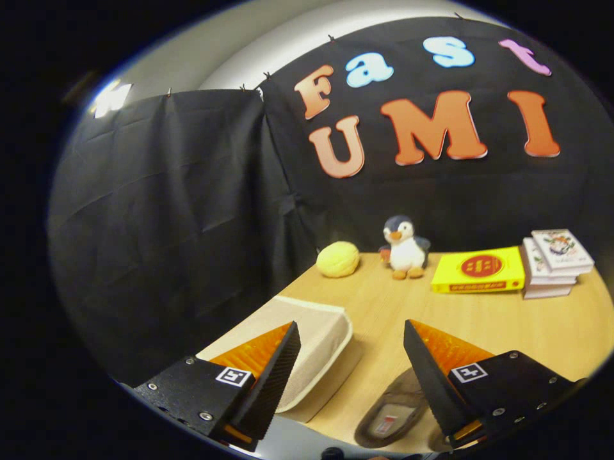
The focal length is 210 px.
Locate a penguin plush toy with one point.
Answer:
(406,248)

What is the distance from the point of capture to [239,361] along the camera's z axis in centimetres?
9.0

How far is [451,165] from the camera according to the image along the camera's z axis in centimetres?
61.0

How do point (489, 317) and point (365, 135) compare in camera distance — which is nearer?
point (489, 317)

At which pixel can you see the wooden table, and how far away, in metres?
[509,320], 0.263 metres

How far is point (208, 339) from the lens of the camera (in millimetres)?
867

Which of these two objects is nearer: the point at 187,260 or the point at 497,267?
the point at 497,267

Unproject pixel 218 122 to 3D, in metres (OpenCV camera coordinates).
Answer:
(-0.572, -0.727, 1.024)

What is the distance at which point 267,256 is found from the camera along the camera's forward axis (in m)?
1.262

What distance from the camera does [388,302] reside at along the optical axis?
538mm

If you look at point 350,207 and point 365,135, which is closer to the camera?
point 365,135

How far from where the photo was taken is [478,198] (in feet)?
1.899

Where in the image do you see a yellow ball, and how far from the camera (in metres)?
(337, 259), 0.756 metres

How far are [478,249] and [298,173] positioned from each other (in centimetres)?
104.2

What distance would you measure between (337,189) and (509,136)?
2.812 feet

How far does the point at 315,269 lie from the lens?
2.985 ft

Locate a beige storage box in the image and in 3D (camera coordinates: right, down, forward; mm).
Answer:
[317, 333], at (10, 184, 293)

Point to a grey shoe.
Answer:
(391, 416)

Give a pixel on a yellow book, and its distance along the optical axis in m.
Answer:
(479, 269), 0.429 m

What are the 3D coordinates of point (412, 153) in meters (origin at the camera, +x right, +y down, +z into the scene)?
(0.399, -0.355, 0.704)

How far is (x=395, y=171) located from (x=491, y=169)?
40.0cm

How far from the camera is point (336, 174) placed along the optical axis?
3.343ft

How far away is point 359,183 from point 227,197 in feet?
2.258
